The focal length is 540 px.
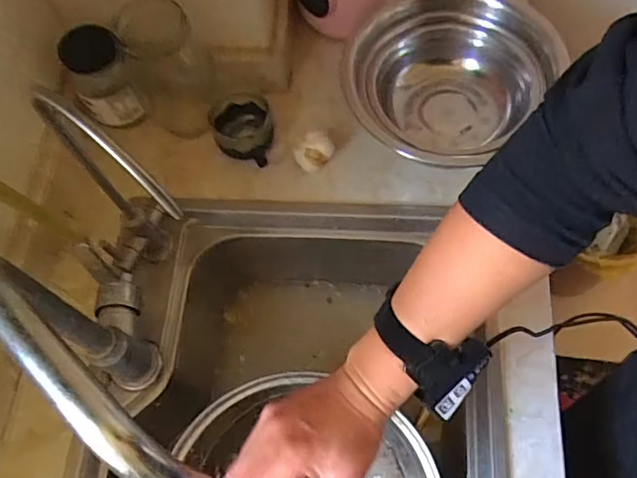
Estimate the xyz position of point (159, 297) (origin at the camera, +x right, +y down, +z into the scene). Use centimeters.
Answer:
(-20.6, 7.7, 71.9)

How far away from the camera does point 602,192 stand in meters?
0.320

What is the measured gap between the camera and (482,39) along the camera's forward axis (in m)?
0.715

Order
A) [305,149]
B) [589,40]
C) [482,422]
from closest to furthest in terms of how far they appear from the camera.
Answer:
[482,422] < [305,149] < [589,40]

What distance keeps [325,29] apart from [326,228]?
29.3cm

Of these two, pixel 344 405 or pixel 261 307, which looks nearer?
pixel 344 405

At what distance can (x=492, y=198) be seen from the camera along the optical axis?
36.1cm

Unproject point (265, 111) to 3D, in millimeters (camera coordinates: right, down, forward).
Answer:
(-66, -158, 705)

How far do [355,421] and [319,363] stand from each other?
374 mm

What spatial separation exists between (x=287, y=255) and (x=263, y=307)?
10.7 cm

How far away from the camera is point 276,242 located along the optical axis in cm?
69.6

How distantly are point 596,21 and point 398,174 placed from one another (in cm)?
54.5

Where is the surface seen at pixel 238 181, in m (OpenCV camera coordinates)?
(-0.099, -0.071, 0.699)

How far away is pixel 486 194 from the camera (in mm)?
368

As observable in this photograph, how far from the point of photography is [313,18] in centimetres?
77.0

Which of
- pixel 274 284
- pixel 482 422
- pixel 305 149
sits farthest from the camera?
pixel 274 284

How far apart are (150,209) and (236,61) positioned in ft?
0.762

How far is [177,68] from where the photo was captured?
0.676 m

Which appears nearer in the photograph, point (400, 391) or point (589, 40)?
point (400, 391)

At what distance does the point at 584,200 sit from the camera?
331 mm

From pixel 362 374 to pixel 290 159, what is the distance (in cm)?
36.0

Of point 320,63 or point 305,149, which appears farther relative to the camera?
point 320,63

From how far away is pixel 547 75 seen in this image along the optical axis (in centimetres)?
59.5
